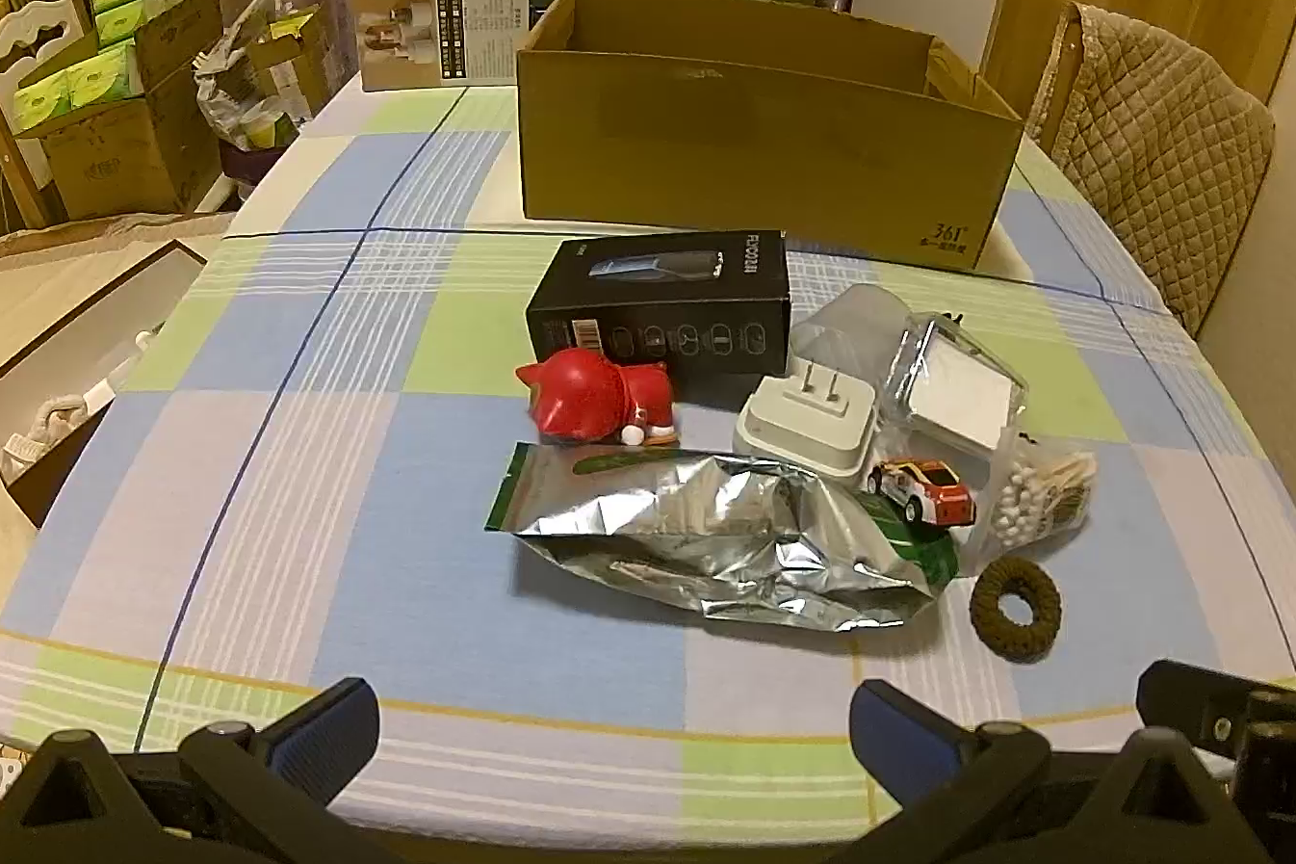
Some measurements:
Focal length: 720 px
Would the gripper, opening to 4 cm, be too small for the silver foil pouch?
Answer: Yep.
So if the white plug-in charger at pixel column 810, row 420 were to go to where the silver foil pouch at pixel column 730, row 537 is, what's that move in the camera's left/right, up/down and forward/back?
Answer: Left by 4.4 cm, down by 5.0 cm and back by 4.6 cm.
